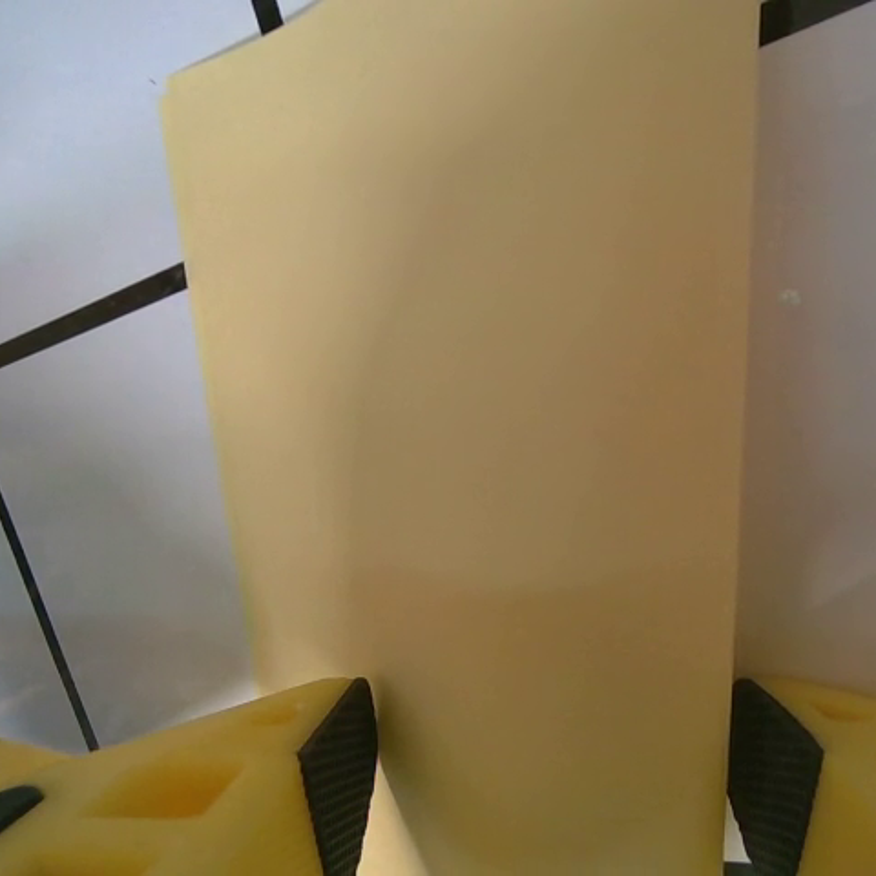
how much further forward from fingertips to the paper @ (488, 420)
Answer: 0.5 inches
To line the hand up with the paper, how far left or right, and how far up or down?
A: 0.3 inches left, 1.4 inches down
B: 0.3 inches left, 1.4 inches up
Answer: B
